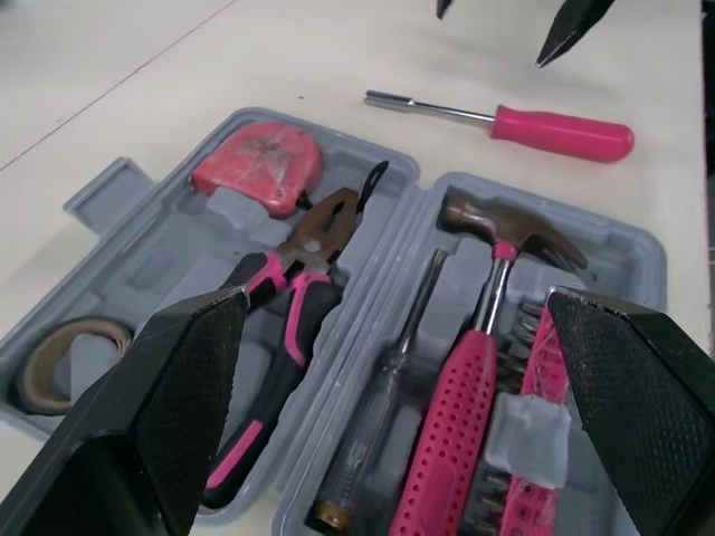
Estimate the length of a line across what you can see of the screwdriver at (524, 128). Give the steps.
Actual size ≈ 17.2 cm
Opposite edges: (365, 102), (632, 146)
Size in pixels = √((632 - 365)² + (146 - 102)²) = 271 px
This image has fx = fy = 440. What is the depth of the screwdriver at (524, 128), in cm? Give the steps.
Depth = focal length × actual size / size in pixels = 440 × 17.2 / 271 = 27.9 cm
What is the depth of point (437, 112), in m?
0.298
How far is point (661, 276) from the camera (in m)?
0.206
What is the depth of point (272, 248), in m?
0.214
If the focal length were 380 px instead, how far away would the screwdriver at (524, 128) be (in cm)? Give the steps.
Depth = focal length × actual size / size in pixels = 380 × 17.2 / 271 = 24.1 cm
